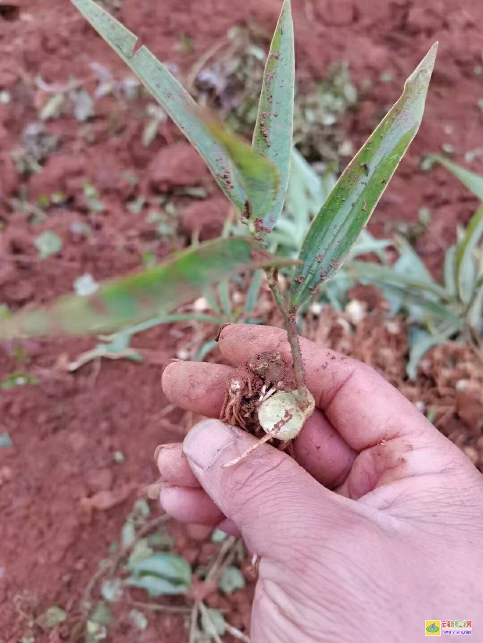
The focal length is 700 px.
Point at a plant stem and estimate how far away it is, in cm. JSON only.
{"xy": [288, 329], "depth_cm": 22.9}
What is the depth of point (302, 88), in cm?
51.7
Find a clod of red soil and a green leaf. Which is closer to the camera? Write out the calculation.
Clod of red soil: pixel (176, 168), depth ~ 47.0 cm
Green leaf: pixel (360, 188), depth ~ 22.6 cm
Compare the depths: 22.6 < 47.0
Closer to the camera: green leaf
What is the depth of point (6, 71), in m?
0.532
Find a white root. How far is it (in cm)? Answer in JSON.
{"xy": [250, 450], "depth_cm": 24.5}
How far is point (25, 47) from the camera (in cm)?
54.2
